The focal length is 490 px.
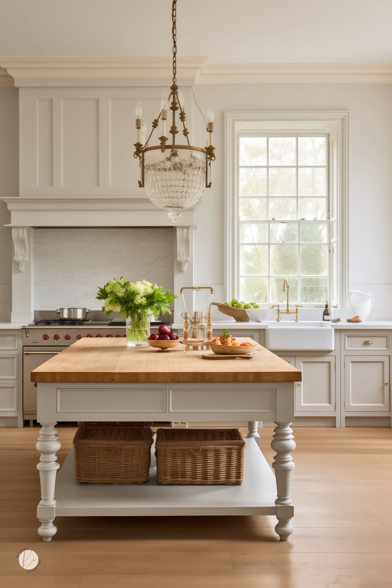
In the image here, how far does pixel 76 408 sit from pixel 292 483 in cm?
154

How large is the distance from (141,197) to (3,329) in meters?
1.74

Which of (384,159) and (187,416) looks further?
(384,159)

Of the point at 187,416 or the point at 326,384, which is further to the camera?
the point at 326,384

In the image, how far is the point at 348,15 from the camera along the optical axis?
400 centimetres

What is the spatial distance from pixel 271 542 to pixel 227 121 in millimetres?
3919

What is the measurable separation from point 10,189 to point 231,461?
371 centimetres

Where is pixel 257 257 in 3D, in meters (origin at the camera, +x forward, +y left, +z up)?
(5.20, -0.65, 0.39)

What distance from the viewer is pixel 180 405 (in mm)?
2340

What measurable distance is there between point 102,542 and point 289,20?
4.04 metres

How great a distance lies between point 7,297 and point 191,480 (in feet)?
10.4

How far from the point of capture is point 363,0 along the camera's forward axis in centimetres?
378

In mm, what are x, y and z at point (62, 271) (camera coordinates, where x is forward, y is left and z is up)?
(5023, 1371, 228)

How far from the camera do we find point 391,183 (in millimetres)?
4977

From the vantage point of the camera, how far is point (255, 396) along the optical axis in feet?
7.69

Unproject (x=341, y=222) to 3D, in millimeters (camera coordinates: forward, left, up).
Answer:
(4992, -1489, 730)

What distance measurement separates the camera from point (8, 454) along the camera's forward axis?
364 cm

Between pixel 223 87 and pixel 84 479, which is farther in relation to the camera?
pixel 223 87

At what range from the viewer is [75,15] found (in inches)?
156

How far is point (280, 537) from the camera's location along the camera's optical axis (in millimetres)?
2398

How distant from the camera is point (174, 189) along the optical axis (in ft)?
8.59
